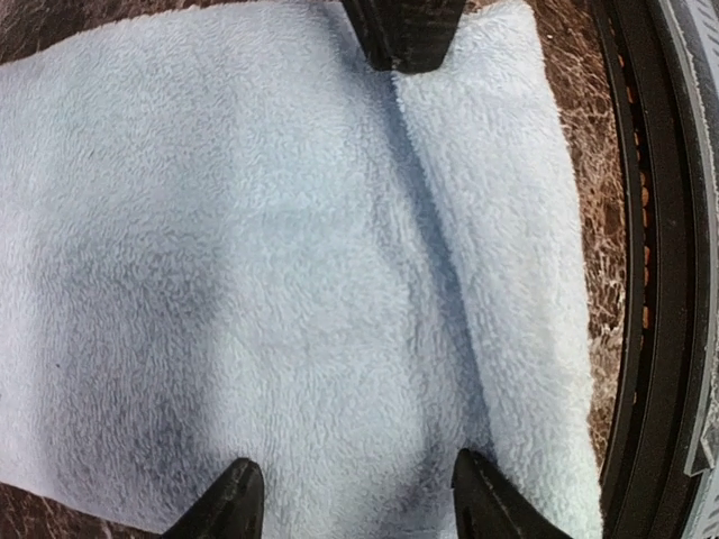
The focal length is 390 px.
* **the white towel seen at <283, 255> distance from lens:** 3.8 inches
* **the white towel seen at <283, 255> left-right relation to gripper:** Left
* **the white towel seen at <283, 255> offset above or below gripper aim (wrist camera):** Up: 2.0 inches
